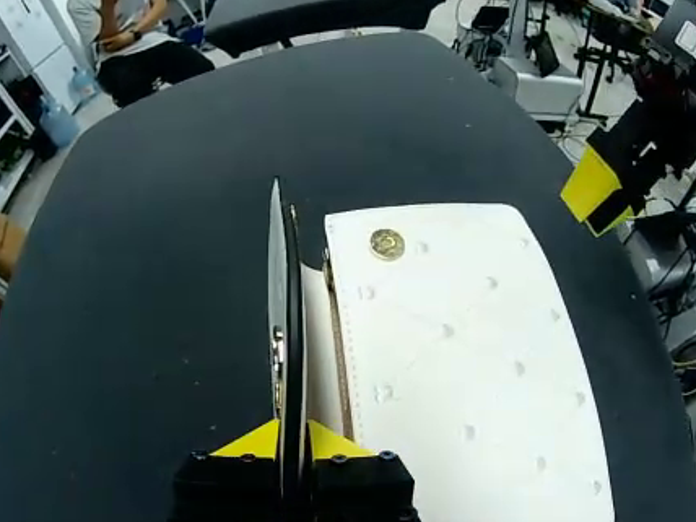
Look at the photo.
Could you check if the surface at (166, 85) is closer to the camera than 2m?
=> yes
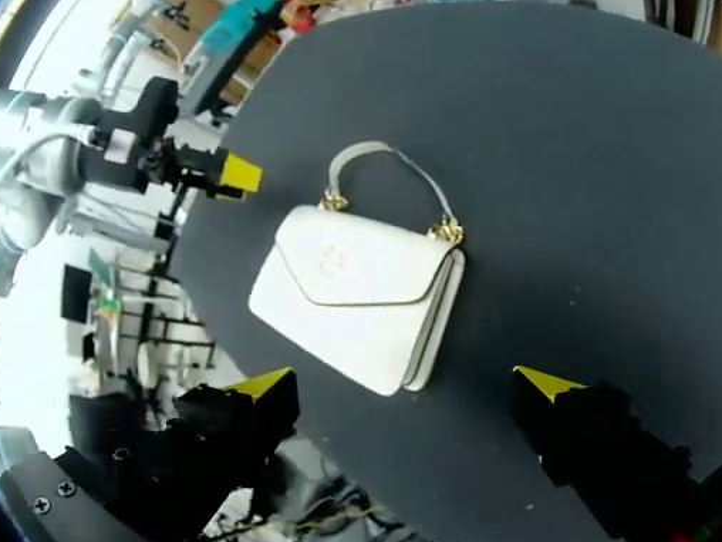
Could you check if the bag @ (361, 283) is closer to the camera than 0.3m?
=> yes
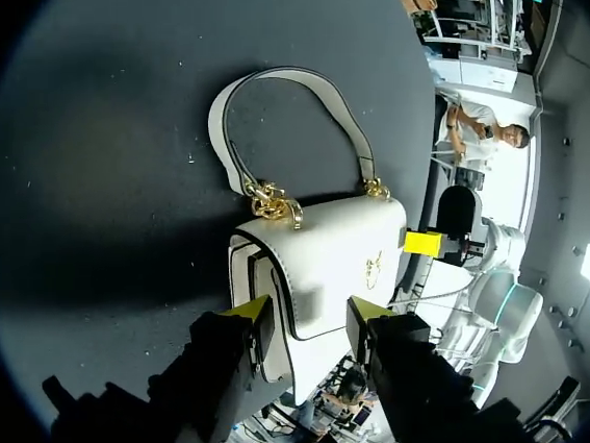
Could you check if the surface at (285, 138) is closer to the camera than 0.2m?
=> yes
